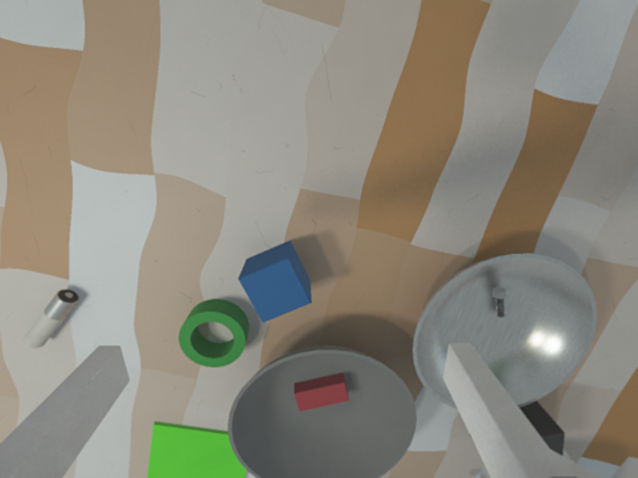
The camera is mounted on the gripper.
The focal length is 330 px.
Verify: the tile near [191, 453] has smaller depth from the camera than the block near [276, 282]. no
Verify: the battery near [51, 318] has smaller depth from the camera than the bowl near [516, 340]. yes
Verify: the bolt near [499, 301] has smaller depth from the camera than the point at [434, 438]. yes
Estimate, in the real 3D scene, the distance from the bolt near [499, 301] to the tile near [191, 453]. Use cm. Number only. 29.9
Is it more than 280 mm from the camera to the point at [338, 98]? no
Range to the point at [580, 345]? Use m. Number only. 0.247
